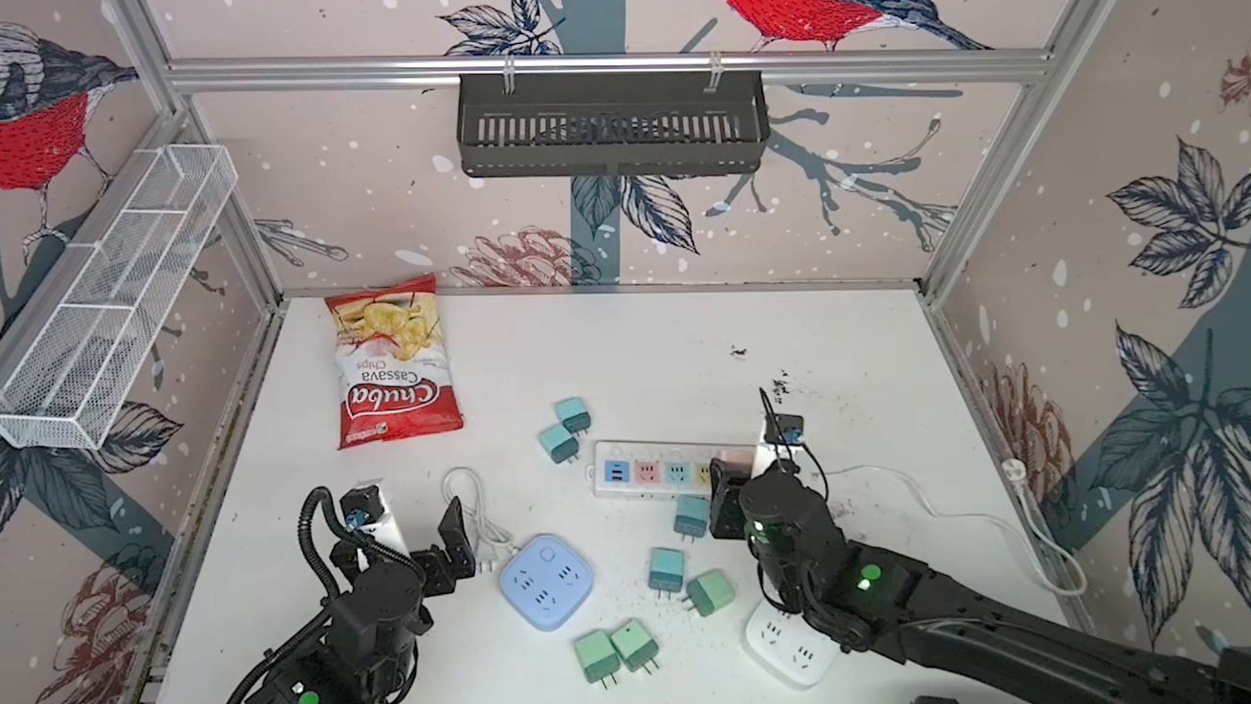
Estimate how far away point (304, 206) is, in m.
1.145
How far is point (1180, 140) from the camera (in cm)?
73.7
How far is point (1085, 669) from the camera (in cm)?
47.1
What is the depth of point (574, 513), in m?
0.968
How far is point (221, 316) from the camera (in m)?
1.137
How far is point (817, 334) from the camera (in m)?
1.172
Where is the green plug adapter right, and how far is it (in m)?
(637, 649), 0.820 m
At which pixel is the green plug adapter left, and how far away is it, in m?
(595, 649), 0.835 m
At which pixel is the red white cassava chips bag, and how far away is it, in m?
(395, 381), 1.061 m
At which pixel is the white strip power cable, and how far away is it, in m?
(827, 413), 1.068 m
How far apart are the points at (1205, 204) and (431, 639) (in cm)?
97.4
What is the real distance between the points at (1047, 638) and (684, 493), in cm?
48.8
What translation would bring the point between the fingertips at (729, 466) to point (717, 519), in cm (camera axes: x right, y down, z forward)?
-3.5, 3.9, -9.7
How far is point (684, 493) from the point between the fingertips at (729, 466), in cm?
14.6
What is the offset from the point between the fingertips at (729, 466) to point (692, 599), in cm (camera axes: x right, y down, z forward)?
-3.3, 17.6, 5.3
